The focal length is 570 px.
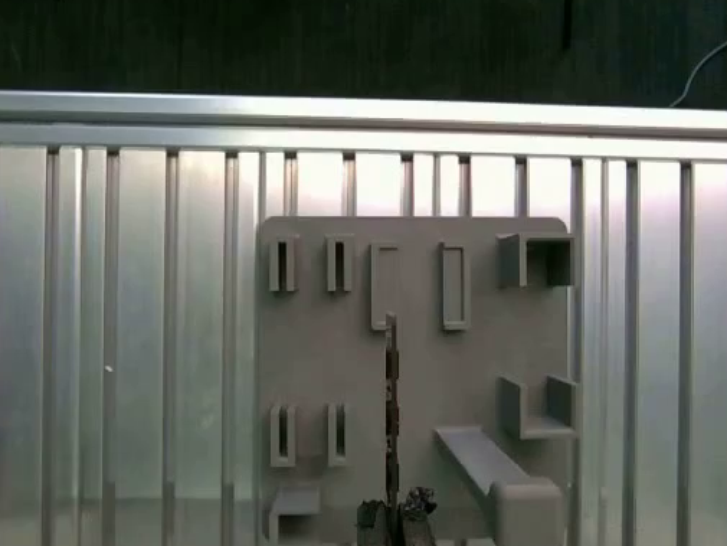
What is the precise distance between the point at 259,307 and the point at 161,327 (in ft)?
0.219

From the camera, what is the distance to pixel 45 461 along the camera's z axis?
369 millimetres

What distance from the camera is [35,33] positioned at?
3.798 feet

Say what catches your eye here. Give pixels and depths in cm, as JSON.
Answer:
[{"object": "tray", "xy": [328, 365], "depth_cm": 37.7}]

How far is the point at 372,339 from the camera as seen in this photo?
379 mm

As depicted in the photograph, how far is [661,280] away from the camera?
40.0 centimetres

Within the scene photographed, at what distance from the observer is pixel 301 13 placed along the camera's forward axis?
47.02 inches

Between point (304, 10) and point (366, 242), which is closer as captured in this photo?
point (366, 242)

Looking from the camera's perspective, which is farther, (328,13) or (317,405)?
(328,13)

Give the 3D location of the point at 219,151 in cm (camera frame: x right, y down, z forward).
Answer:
(-9.6, -8.1, 38.2)

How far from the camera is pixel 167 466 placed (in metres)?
0.374

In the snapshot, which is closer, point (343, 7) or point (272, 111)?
point (272, 111)

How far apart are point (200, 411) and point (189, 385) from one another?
0.062ft

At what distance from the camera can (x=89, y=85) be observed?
3.818ft

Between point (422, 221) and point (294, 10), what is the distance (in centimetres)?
97.6

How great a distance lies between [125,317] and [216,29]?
977 millimetres

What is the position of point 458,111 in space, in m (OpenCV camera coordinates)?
(0.065, -0.110, 0.392)

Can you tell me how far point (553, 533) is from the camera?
24.5 cm
